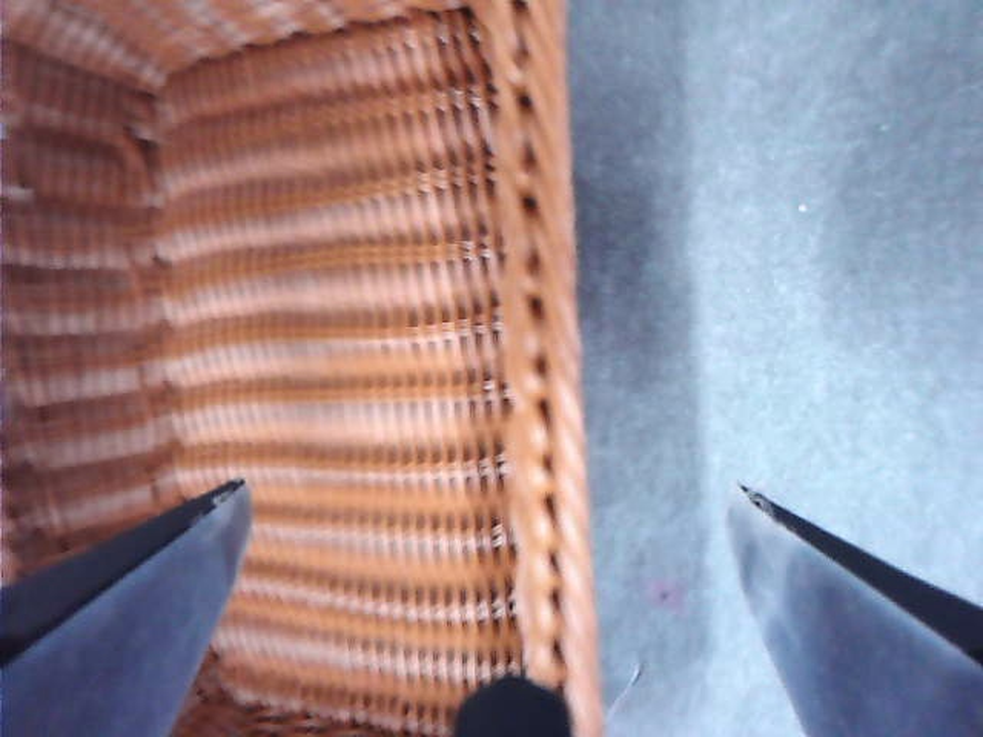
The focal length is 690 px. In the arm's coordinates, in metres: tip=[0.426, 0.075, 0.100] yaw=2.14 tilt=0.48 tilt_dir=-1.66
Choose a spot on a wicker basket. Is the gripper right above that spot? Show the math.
Wicker basket: at (287, 214)
Spot straight below the gripper: (538, 475)
Offset right in the image ≈ -0.098 m
Offset up in the image ≈ 0.065 m
Image right, in the arm's axes = (cos(yaw), sin(yaw)) = (cos(2.14), sin(2.14)) = (-0.539, 0.842)
Image up, in the arm's axes = (-sin(yaw), cos(yaw)) = (-0.842, -0.539)
Move = offset right × image right + offset up × image up = -0.098 × (-0.539, 0.842) + 0.065 × (-0.842, -0.539) = (-0.002, -0.118) m
Goal = tip + move = (0.426, 0.075) + (-0.002, -0.118) = (0.424, -0.043) m
Distance to move = √((-0.002)² + (-0.118)²) = 0.118 m
Lined up (within 0.02 m)? 0.118 ≥ 0.02, so no
